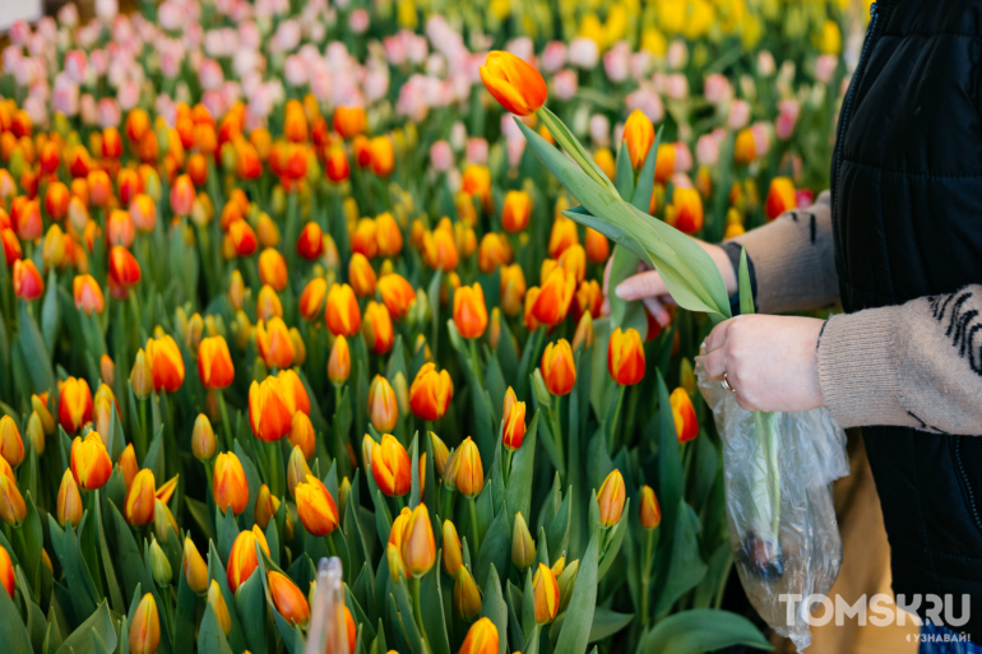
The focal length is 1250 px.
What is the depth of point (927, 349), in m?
0.976
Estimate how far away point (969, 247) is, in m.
1.019
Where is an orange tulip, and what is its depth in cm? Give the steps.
Position in the image: (513, 83)
Opposite edges: (486, 59), (541, 106)
Size in the image = sqrt((541 - 486)**2 + (106 - 59)**2) = 72 px
Real size ~ 6.1 cm
Distance = focal length * real size / size in the image = 1250 * 6.1 / 72 = 105.9 cm
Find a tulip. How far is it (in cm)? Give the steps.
Position in the image: (418, 542)
Opposite edges: (417, 578), (421, 502)
Size in the image = sqrt((421 - 417)**2 + (578 - 502)**2) = 76 px
Real size ~ 5.8 cm
Distance = focal length * real size / size in the image = 1250 * 5.8 / 76 = 95.4 cm
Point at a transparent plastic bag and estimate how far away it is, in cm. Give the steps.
Position in the image: (796, 508)
Opposite edges: (699, 362), (801, 650)
Size in the image = sqrt((801 - 699)**2 + (650 - 362)**2) = 306 px
Real size ~ 28.7 cm
Distance = focal length * real size / size in the image = 1250 * 28.7 / 306 = 117.2 cm
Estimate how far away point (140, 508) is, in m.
1.068
